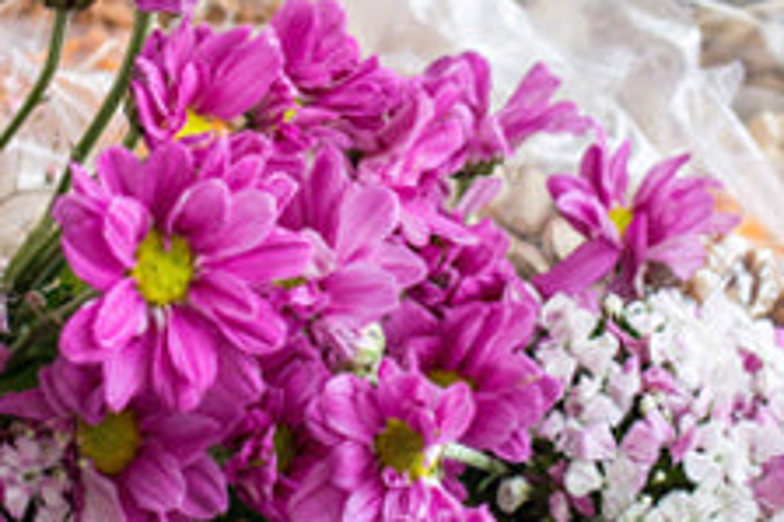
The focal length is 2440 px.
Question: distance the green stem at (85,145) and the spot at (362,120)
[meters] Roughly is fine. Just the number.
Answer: 0.08

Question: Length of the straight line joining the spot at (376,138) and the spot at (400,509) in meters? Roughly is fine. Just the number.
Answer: 0.11

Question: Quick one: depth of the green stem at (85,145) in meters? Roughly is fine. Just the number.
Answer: 0.72

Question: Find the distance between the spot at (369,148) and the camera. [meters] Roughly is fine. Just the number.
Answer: 0.71

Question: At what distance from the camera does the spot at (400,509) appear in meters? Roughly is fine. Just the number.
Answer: 0.66

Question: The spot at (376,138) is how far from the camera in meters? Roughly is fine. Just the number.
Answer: 0.70

